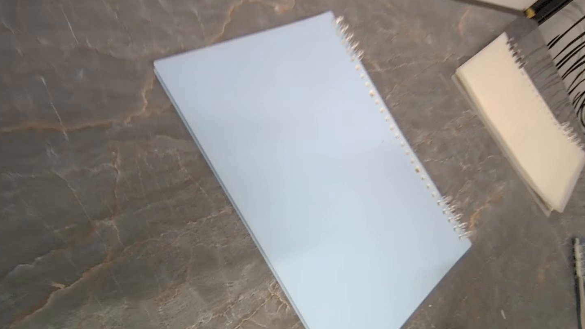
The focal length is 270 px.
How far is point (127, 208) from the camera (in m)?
0.176
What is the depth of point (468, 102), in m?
0.349
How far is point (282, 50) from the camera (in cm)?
25.2
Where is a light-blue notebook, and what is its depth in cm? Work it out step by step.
Location: (358, 234)
Edge pixels: (242, 37), (408, 317)
Span in the image = √((408 - 242)² + (317 - 37)²) = 326 px
Actual span ≈ 26.8 cm
Distance = focal length · actual span / span in the image = 270 · 26.8 / 326 = 22.2 cm
